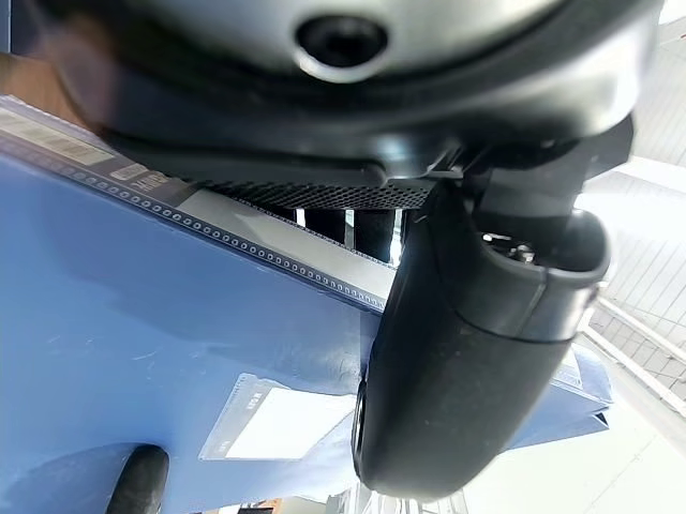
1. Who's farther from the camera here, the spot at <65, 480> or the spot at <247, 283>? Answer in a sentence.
Depth comparison of the spot at <65, 480> and the spot at <247, 283>: the farther is the spot at <65, 480>.
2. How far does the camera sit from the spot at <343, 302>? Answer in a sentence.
The distance between the lens and the spot at <343, 302> is 9.2 centimetres.
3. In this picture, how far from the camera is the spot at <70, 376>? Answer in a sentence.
The spot at <70, 376> lies at roughly 11.2 centimetres from the camera.
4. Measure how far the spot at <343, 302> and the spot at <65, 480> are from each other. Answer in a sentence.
The estimated distance from the spot at <65, 480> to the spot at <343, 302> is 16.9 centimetres.
